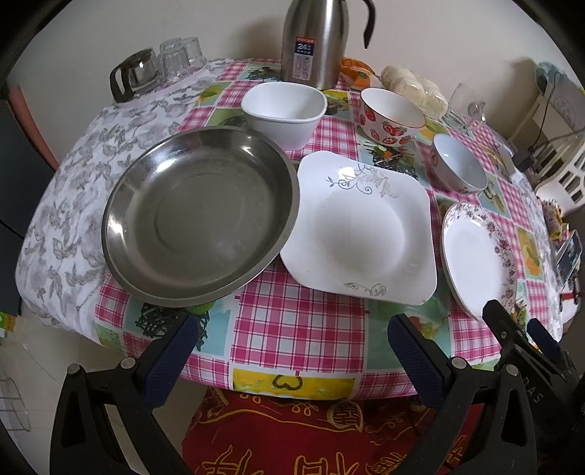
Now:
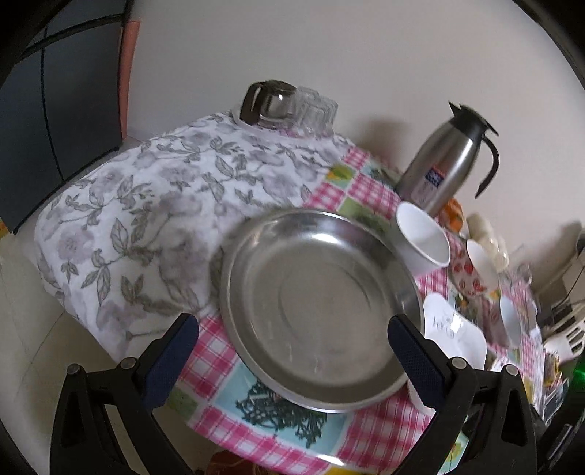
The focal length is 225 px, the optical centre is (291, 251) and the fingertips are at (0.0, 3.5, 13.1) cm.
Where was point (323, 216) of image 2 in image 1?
[163, 147]
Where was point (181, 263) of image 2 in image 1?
[92, 239]
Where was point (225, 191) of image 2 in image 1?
[111, 168]
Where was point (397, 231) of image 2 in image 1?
[241, 113]
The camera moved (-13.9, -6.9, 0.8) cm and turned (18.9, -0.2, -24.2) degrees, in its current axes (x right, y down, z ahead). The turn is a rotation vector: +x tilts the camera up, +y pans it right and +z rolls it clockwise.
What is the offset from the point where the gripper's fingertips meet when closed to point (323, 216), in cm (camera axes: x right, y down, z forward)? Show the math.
In image 1: (163, 147)
Lens distortion: too large to triangulate
Depth by eye: about 28.6 cm
Right of the camera = (x - centre x) * depth / focal length = (323 - 291) * 28.6 / 225 = 4.1 cm
Down from the camera = (y - centre y) * depth / focal length = (216 - 251) * 28.6 / 225 = -4.4 cm
Offset = (right, down, depth) - fingertips = (4.1, -4.4, 28.6) - (0.0, 3.5, 13.1) = (4.1, -7.9, 15.5) cm
Would the fingertips close on that exact spot? no
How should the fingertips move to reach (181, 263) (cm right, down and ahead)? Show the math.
In image 1: (92, 239)
Lens distortion: too large to triangulate
Depth by eye: about 22.2 cm
Right of the camera: about -11.9 cm
Down from the camera: about 1.4 cm
Offset = (right, down, depth) - fingertips = (-11.9, 1.4, 22.2) - (0.0, 3.5, 13.1) = (-11.9, -2.1, 9.1) cm
Would the fingertips close on that exact spot? no
